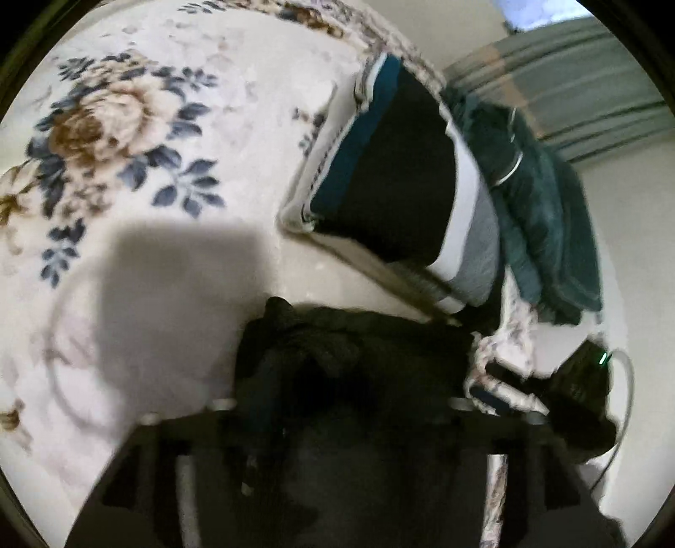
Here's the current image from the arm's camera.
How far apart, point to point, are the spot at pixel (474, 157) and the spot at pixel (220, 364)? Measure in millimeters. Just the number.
569
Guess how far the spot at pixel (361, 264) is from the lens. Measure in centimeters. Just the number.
20.1
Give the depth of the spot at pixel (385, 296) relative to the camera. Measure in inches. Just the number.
9.1
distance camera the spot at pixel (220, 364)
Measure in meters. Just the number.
0.130
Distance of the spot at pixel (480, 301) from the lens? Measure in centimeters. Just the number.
21.2
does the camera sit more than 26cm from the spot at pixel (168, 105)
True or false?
false
